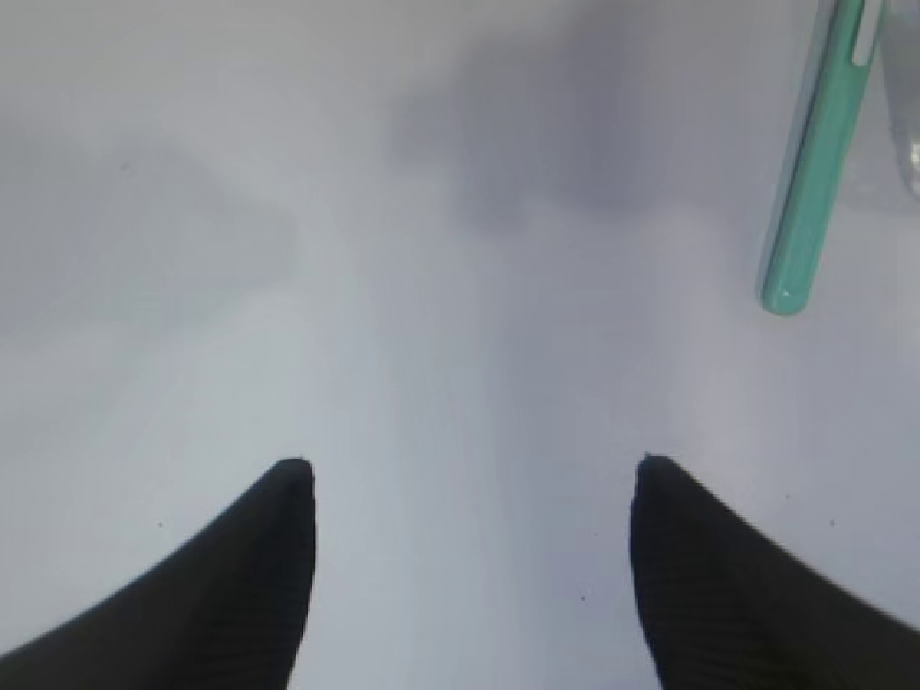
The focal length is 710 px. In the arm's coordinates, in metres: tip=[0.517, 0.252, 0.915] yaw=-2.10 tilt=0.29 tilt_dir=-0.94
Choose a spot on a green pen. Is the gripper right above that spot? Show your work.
Green pen: pixel (848, 53)
Where the gripper would land: (424, 376)
Offset right in the image ≈ 0.150 m
Offset up in the image ≈ 0.116 m
Image right, in the arm's axes = (cos(yaw), sin(yaw)) = (cos(-2.10), sin(-2.10)) = (-0.505, -0.863)
Image up, in the arm's axes = (-sin(yaw), cos(yaw)) = (0.863, -0.505)
Move = offset right · image right + offset up · image up = 0.150 · (-0.505, -0.863) + 0.116 · (0.863, -0.505) = (0.024, -0.188) m
Target = tip + move = (0.517, 0.252) + (0.024, -0.188) = (0.541, 0.064) m
Distance to move = √(0.024² + (-0.188)²) = 0.190 m
Lined up (within 0.02 m)? 0.190 ≥ 0.02, so no
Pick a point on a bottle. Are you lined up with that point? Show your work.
Bottle: pixel (902, 25)
Where the gripper would land: (424, 376)
Offset right in the image ≈ 0.177 m
Offset up in the image ≈ 0.131 m
Image right, in the arm's axes = (cos(yaw), sin(yaw)) = (cos(-2.10), sin(-2.10)) = (-0.505, -0.863)
Image up, in the arm's axes = (-sin(yaw), cos(yaw)) = (0.863, -0.505)
Move = offset right · image right + offset up · image up = 0.177 · (-0.505, -0.863) + 0.131 · (0.863, -0.505) = (0.024, -0.219) m
Target = tip + move = (0.517, 0.252) + (0.024, -0.219) = (0.541, 0.033) m
Distance to move = √(0.024² + (-0.219)²) = 0.220 m
Lined up (within 0.02 m)? 0.220 ≥ 0.02, so no
